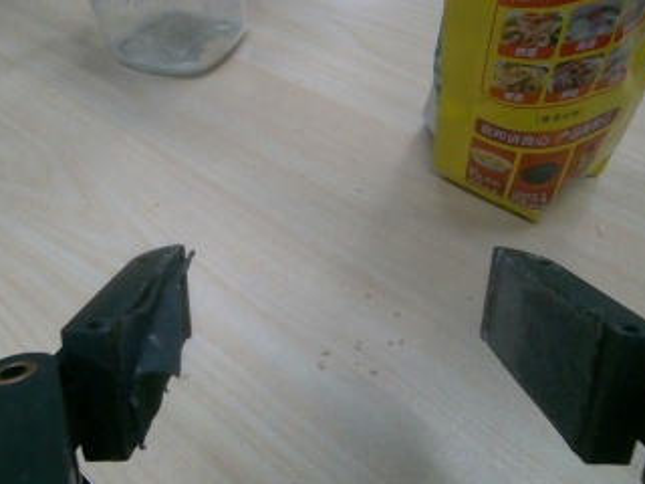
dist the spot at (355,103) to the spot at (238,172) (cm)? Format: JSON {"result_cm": 7.4}
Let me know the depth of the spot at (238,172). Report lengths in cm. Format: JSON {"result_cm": 20.0}
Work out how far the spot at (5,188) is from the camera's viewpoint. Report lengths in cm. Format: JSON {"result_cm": 19.7}
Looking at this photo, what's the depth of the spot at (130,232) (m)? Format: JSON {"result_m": 0.180}
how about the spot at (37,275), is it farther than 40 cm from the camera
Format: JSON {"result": false}
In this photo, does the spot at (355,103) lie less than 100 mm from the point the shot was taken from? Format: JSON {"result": false}
